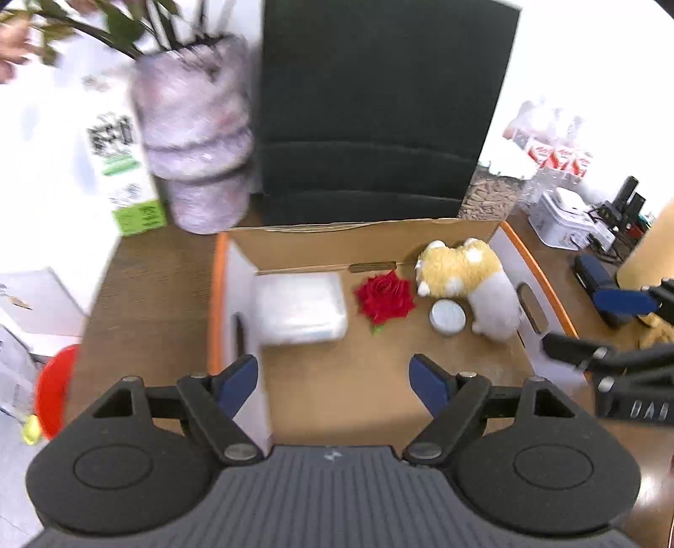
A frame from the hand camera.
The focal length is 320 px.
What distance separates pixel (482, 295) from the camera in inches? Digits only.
12.2
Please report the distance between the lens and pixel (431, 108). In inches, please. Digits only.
11.1
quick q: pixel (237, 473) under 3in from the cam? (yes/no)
yes
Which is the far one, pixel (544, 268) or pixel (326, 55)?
pixel (544, 268)
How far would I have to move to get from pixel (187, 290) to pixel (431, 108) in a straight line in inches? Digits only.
13.0
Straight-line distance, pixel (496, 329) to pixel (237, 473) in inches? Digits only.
12.2
